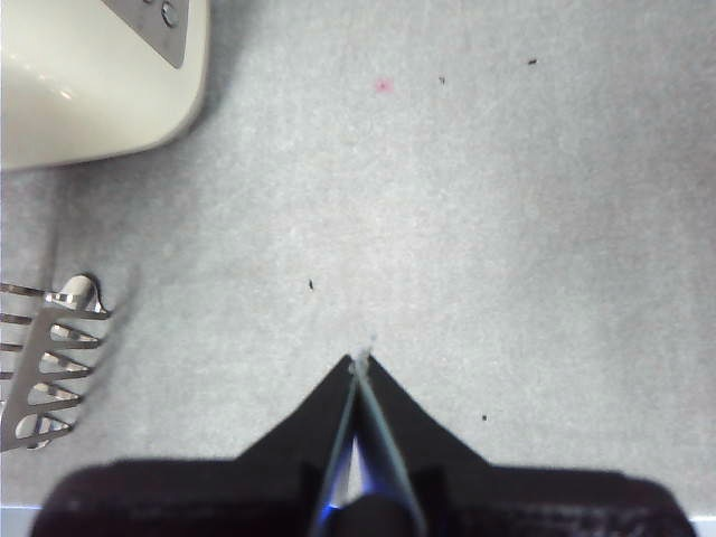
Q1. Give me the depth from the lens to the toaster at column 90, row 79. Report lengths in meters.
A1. 0.254 m

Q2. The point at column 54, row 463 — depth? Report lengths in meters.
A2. 0.320 m

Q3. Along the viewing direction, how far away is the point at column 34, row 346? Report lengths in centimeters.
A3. 27.5 cm

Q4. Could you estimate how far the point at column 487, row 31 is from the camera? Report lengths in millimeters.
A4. 302 mm

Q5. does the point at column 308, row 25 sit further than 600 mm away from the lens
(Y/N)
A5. N

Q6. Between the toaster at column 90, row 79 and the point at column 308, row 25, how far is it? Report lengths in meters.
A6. 0.143 m

